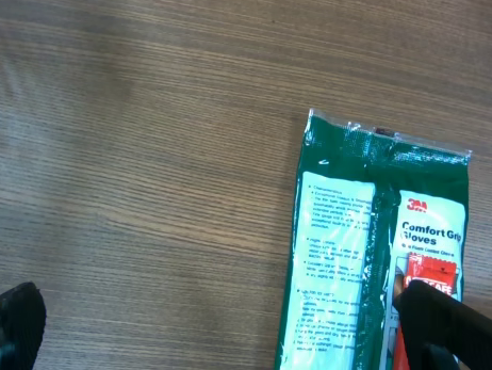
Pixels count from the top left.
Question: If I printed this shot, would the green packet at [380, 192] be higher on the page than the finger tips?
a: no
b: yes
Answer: b: yes

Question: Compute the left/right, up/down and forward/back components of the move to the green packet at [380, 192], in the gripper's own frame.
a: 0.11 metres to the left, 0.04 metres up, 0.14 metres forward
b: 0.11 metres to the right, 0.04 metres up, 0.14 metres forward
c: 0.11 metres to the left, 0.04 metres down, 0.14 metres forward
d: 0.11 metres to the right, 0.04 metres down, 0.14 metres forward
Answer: d: 0.11 metres to the right, 0.04 metres down, 0.14 metres forward

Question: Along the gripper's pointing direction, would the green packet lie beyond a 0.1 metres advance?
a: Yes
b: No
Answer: a: Yes

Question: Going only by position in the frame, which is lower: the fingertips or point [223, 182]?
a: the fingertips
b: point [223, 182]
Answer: a: the fingertips

